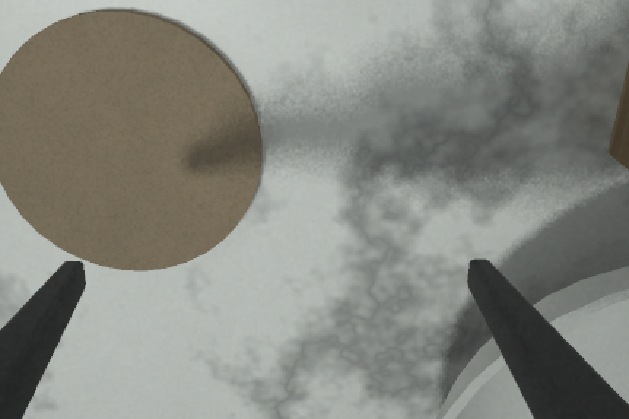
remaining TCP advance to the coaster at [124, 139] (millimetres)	59
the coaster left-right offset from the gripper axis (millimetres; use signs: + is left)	48
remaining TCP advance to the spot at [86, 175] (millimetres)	60
